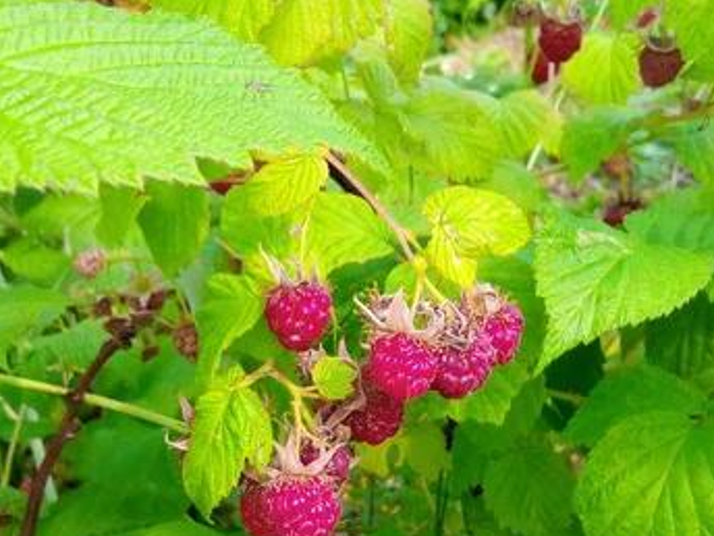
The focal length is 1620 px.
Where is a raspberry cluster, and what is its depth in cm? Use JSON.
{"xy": [374, 395], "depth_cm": 31.7}
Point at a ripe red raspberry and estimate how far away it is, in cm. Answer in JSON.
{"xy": [304, 510], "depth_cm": 30.8}
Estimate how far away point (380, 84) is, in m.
0.382
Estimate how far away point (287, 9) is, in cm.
33.0
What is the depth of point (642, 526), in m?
0.364
